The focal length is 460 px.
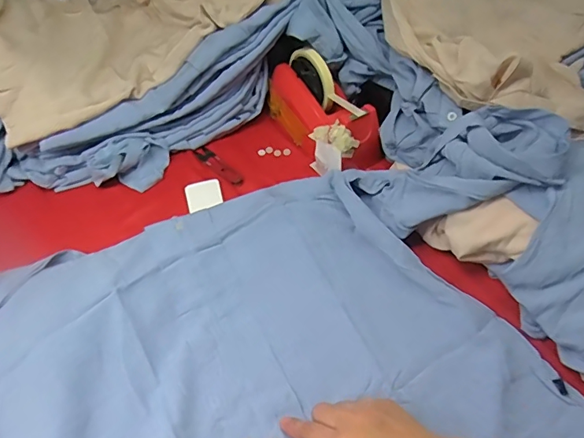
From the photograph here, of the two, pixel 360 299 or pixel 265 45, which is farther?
pixel 265 45

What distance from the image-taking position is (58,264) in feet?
1.734

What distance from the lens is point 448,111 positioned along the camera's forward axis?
1.790 feet

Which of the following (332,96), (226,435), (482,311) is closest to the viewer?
(226,435)

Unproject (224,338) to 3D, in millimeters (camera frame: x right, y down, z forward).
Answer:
(-72, 128, 490)

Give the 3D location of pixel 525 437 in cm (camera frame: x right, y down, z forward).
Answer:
(20.9, 19.6, 41.1)

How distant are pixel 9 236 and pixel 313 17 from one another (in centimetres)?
49.0

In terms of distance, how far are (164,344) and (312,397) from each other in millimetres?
162

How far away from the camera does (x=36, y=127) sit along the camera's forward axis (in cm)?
58.9

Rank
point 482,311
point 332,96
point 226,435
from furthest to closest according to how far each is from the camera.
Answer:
point 332,96 → point 482,311 → point 226,435

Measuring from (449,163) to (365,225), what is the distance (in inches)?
4.63

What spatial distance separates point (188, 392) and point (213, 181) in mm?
286

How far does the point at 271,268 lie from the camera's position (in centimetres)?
53.4

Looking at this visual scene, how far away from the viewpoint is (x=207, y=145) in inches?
26.91

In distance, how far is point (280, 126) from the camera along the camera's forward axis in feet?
2.305

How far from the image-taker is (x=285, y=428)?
42.0 cm

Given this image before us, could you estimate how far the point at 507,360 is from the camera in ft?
1.477

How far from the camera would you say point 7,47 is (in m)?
0.604

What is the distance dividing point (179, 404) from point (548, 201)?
0.409 metres

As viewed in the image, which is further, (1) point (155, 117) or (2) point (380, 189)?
(1) point (155, 117)

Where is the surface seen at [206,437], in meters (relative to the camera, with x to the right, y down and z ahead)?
(-0.079, 0.202, 0.424)

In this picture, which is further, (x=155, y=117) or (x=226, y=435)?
(x=155, y=117)

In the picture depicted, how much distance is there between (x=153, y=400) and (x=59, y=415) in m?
0.086
